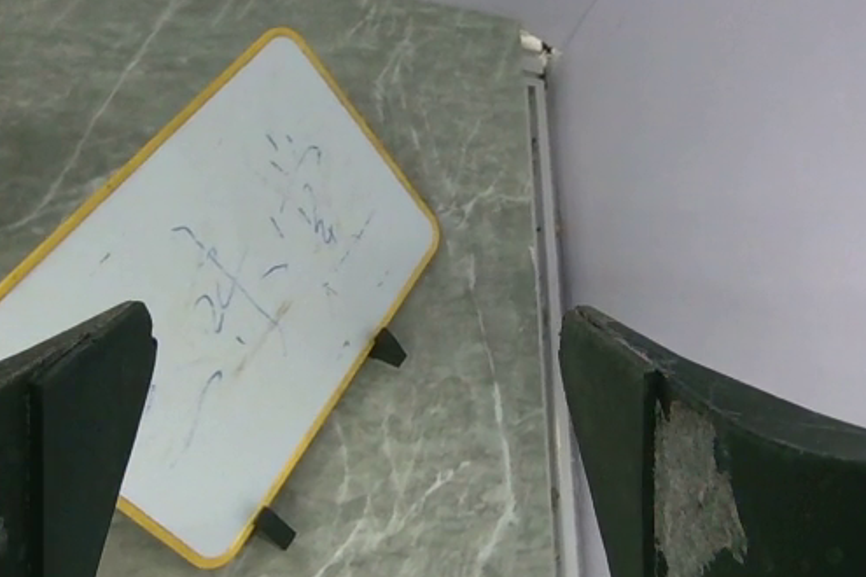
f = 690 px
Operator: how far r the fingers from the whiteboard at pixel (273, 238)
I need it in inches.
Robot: 12.4 in.
